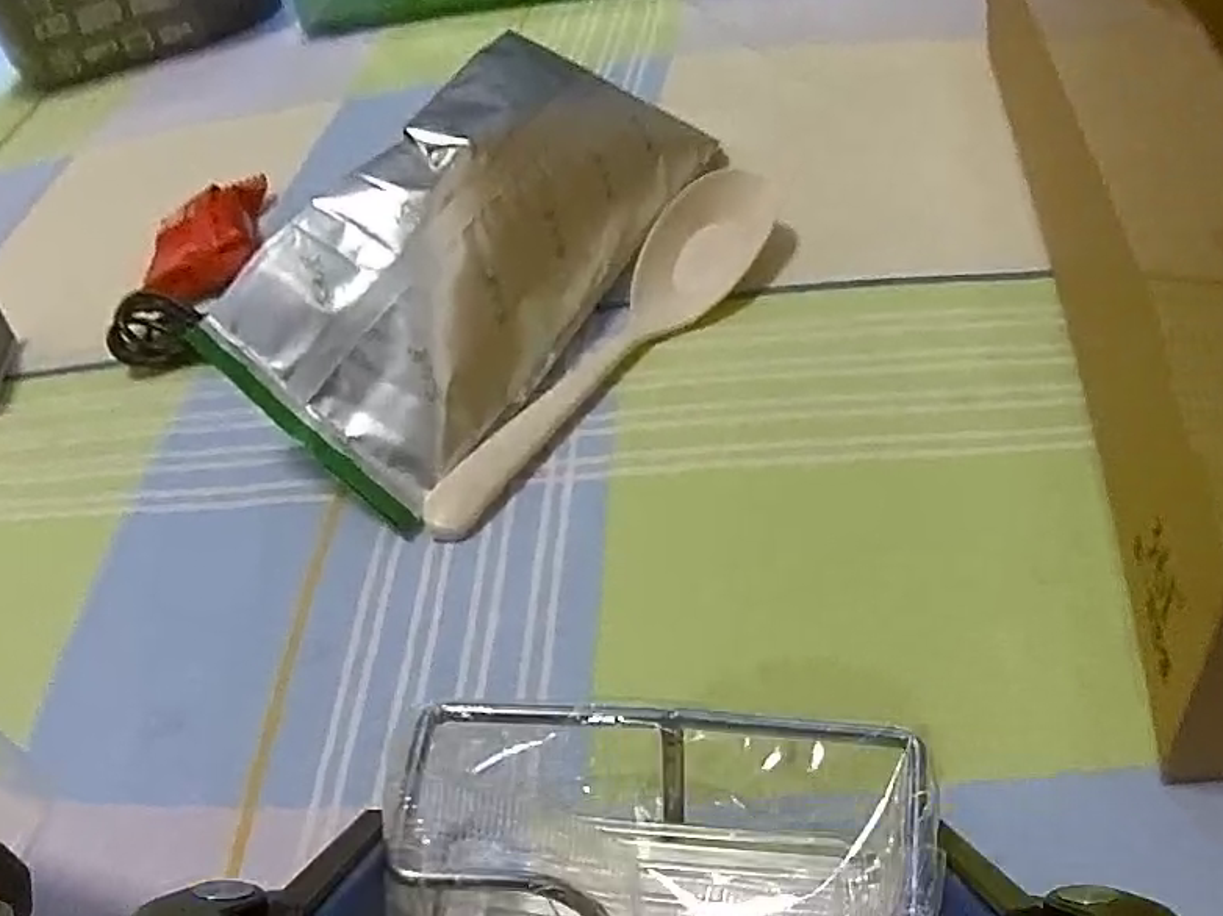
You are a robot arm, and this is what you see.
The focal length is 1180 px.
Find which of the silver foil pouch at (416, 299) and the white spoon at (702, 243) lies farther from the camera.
white spoon

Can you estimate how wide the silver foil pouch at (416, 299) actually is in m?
0.080

